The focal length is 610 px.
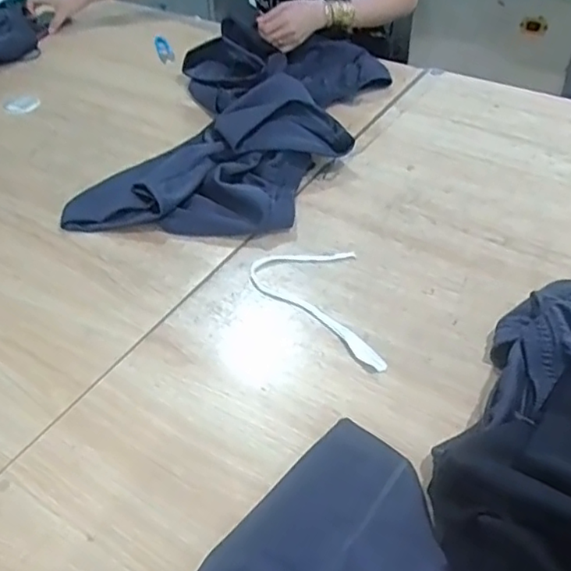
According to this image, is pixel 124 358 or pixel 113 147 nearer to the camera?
pixel 124 358

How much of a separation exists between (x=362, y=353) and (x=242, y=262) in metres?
0.214

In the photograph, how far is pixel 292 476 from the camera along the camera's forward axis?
55.6 cm

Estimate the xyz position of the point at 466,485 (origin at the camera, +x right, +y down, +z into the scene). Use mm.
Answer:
(140, 155, 473)

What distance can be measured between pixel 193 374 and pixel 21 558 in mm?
236

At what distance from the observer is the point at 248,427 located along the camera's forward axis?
2.007 ft

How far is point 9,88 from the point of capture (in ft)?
3.816

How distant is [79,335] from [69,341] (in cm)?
1.2

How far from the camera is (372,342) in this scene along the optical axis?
69.1 centimetres

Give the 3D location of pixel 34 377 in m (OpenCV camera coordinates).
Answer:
(-0.275, 0.100, 0.667)

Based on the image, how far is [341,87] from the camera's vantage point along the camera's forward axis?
1.114 metres

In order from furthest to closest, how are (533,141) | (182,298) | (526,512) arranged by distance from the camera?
(533,141), (182,298), (526,512)

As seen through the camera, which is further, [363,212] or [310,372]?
[363,212]

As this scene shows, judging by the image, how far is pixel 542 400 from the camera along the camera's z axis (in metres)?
0.569

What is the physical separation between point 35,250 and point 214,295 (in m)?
0.265

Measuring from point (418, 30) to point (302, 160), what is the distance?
127.6cm

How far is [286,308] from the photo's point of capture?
734 mm

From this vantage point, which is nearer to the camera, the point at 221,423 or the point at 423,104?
the point at 221,423

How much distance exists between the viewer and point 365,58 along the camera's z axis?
1.152m

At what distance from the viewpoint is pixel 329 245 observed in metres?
0.809

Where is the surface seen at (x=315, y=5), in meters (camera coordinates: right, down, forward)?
(0.055, -0.511, 1.110)

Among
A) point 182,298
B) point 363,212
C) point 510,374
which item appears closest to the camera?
point 510,374

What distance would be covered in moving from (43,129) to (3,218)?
0.972 ft
